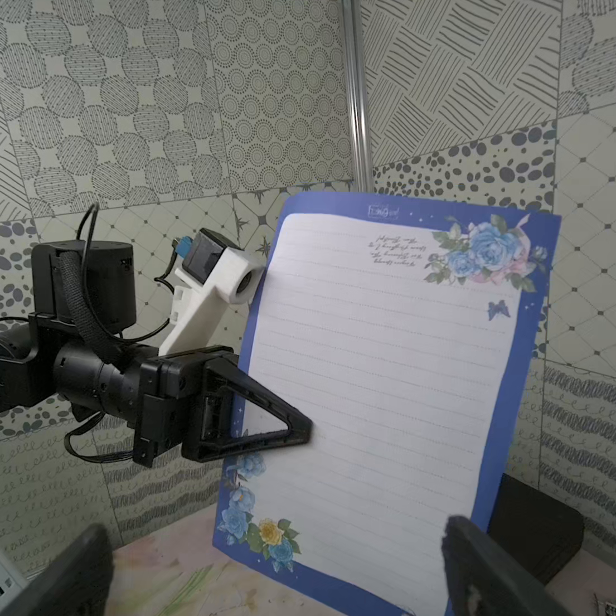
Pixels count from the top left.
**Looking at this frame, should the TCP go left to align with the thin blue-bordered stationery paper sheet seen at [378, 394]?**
no

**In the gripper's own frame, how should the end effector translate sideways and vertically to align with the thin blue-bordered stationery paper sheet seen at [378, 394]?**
Aligning the claw with the thin blue-bordered stationery paper sheet seen at [378, 394] in the gripper frame takes 6.4cm to the right and 4.9cm down.

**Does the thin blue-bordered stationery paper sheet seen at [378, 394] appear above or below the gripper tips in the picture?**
The thin blue-bordered stationery paper sheet seen at [378, 394] appears above the gripper tips in the picture.

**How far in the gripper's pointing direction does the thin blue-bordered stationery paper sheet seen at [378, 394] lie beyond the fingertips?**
The thin blue-bordered stationery paper sheet seen at [378, 394]: 12.7cm.

